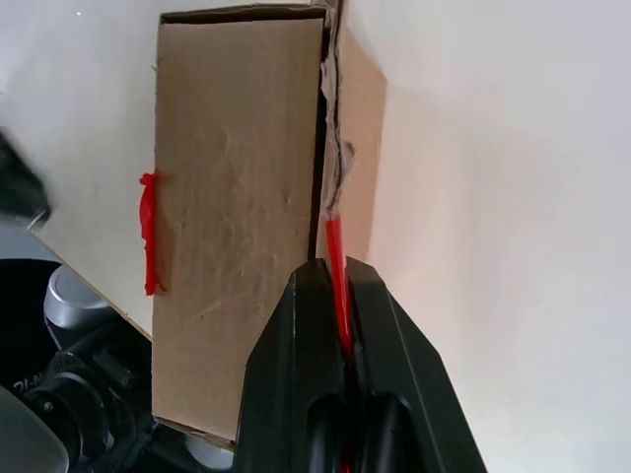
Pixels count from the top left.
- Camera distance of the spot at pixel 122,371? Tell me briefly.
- The spot at pixel 122,371 sits about 35.6cm away.
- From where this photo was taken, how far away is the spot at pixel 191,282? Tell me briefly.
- It's 11.5cm away.
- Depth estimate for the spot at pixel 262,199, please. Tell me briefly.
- Approximately 10.5cm.
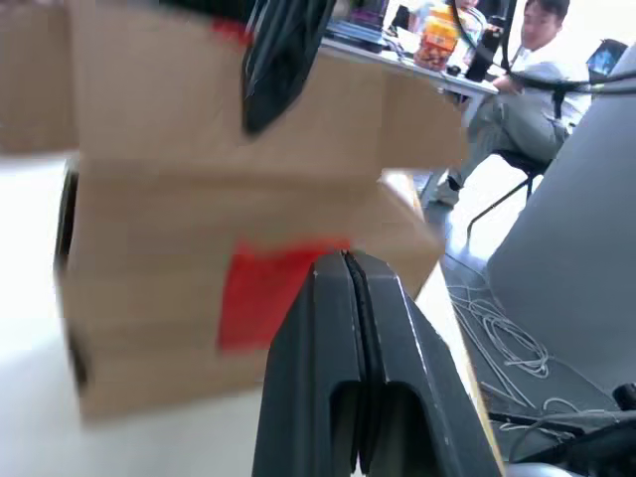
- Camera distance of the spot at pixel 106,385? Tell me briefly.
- The spot at pixel 106,385 sits about 14.5cm away.
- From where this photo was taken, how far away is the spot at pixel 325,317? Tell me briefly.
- It's 6.4cm away.
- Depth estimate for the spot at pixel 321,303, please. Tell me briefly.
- Approximately 6.6cm.
